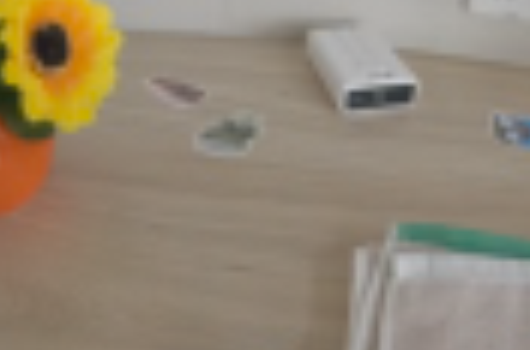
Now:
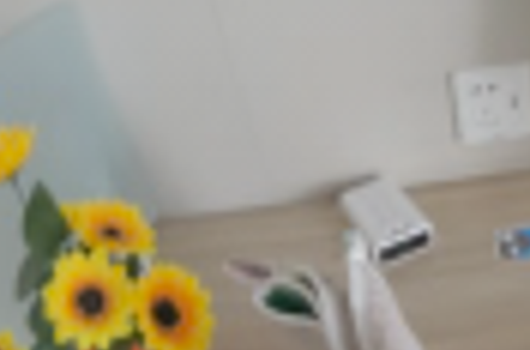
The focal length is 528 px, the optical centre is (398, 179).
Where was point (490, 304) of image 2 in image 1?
[481, 186]
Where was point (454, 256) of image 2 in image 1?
[439, 124]
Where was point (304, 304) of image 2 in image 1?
[234, 138]
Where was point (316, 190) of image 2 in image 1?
[282, 26]
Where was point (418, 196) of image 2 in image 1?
[403, 56]
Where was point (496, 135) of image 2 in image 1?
[509, 14]
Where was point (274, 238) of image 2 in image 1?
[215, 65]
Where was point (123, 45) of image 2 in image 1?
out of view
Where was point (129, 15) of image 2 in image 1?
out of view
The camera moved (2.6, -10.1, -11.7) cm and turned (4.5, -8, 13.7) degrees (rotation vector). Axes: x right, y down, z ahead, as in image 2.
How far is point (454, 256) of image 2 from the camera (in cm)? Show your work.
Same point in image 1: (439, 124)
Lens distortion: small
With the camera's turn undone = (439, 124) rotated by (-4.5, 8, -13.7) degrees = (504, 148)
Shift in y = 148 - 256 = -108 px
Pixels from centre = 148 - 179 = -31 px
Depth = (focal length * move down - pixels from centre * move ahead) / shift = (528 * (-10.1) - (-31) * (-11.7)) / (-108) = (-5332.8 - 362.7) / (-108) = -5695.5 / (-108) = 52.7 cm
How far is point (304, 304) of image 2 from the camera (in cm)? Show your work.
Same point in image 1: (234, 138)
Lens distortion: too large to triangulate
Depth ~ 50.7 cm
